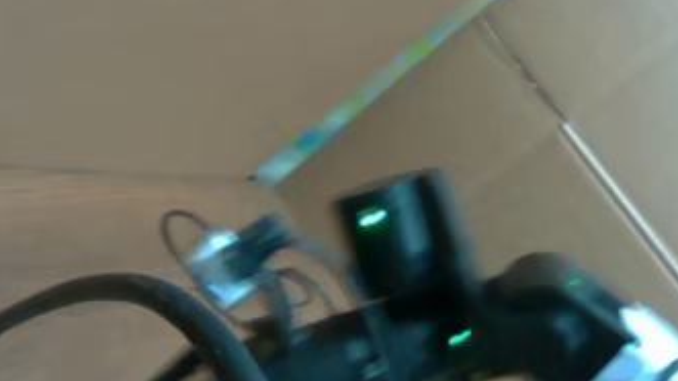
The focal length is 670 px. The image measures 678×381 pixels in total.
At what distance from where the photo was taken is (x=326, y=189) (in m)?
1.122

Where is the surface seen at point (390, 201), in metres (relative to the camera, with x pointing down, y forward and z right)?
(0.007, 0.379, 0.029)

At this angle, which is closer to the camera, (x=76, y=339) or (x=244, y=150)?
(x=76, y=339)

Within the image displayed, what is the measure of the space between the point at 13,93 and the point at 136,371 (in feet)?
0.902

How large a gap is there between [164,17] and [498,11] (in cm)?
58.0

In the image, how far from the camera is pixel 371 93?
1.082 metres

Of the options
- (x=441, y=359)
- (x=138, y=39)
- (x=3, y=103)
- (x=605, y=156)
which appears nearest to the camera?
(x=441, y=359)

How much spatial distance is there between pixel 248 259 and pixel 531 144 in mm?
727

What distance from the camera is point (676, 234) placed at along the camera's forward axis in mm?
923

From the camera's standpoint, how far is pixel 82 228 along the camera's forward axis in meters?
0.690

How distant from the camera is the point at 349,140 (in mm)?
1109

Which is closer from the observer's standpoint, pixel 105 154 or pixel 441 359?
pixel 441 359

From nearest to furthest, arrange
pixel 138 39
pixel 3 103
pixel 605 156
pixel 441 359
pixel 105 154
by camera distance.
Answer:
1. pixel 441 359
2. pixel 3 103
3. pixel 138 39
4. pixel 105 154
5. pixel 605 156

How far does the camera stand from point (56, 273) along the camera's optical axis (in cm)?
61.9

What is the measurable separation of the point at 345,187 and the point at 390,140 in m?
0.108

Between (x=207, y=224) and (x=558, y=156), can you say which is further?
(x=558, y=156)

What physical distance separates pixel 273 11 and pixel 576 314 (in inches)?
19.20

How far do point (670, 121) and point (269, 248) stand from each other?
75.7cm

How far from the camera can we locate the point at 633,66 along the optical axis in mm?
949

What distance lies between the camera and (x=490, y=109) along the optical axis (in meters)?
1.021

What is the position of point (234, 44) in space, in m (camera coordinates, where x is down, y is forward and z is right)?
(-0.157, 0.728, -0.113)

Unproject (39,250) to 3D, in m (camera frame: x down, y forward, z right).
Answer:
(0.057, 0.621, -0.283)

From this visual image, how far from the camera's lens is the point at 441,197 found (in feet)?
1.273
